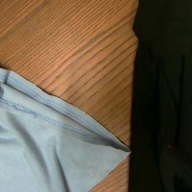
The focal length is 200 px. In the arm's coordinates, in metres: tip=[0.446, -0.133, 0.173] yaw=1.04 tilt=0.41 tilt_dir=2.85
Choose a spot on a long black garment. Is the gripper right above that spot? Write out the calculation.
Long black garment: pixel (191, 66)
Where the gripper would land: (83, 104)
Offset right in the picture ≈ 0.139 m
Offset up in the picture ≈ 0.053 m
Picture right, in the arm's axes = (cos(yaw), sin(yaw)) = (cos(1.04), sin(1.04)) = (0.506, 0.862)
Picture up, in the arm's axes = (-sin(yaw), cos(yaw)) = (-0.862, 0.506)
Move = offset right × picture right + offset up × picture up = 0.139 × (0.506, 0.862) + 0.053 × (-0.862, 0.506) = (0.025, 0.147) m
Target = tip + move = (0.446, -0.133) + (0.025, 0.147) = (0.471, 0.014) m
Length of the move = √(0.025² + 0.147²) = 0.149 m
Lined up (within 0.02 m)? 0.149 ≥ 0.02, so no
